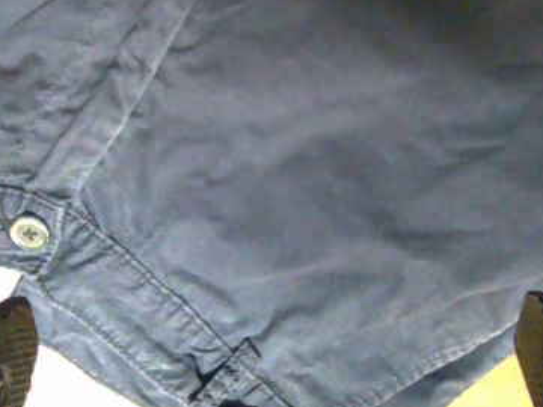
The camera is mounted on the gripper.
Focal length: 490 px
remaining fingertip advance to the grey garment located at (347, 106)? In cm, please. Number only.
14.4
Estimate how far the grey garment sits to the left or right of the gripper tips. In cm, please. Number only. Count left as positive.
-3.4
